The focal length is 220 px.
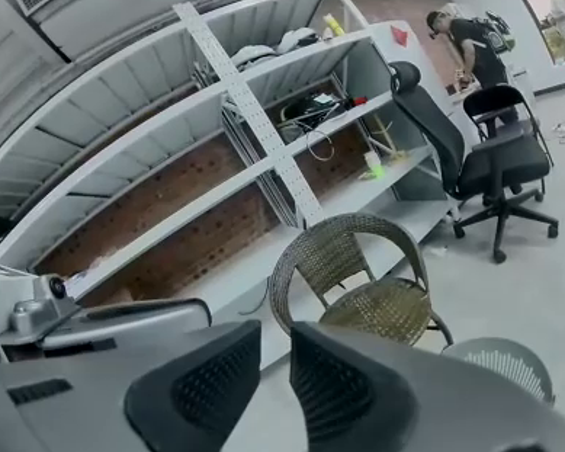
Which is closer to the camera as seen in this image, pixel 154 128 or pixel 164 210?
pixel 154 128

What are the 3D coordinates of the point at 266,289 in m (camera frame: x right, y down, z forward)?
(-0.116, 0.472, 1.571)

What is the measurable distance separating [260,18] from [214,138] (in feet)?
2.916

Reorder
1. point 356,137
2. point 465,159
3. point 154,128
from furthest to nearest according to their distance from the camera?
point 356,137 > point 465,159 > point 154,128

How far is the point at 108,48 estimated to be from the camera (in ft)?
3.583

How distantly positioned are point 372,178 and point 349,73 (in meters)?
0.909

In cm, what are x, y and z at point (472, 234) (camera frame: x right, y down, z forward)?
(124.3, 6.6, 117.2)

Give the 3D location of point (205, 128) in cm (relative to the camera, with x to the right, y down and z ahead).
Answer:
(-49.8, -63.1, 129.0)

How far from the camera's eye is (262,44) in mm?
1361

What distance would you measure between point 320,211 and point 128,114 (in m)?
1.468

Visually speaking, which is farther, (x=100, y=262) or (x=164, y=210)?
(x=164, y=210)

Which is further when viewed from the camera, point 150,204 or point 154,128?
point 150,204

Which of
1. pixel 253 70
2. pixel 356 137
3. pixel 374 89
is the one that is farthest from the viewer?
pixel 356 137

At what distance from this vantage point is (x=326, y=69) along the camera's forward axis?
1431mm

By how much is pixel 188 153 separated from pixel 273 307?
127.2cm

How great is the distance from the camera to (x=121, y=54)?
2.355 feet

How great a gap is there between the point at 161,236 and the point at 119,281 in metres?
0.966

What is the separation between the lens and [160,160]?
1.336 meters

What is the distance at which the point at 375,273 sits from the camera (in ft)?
4.084

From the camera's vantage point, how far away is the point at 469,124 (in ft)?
4.758

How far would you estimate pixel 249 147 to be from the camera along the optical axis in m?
1.502

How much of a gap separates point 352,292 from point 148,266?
1.405 meters

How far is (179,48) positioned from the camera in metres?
0.953
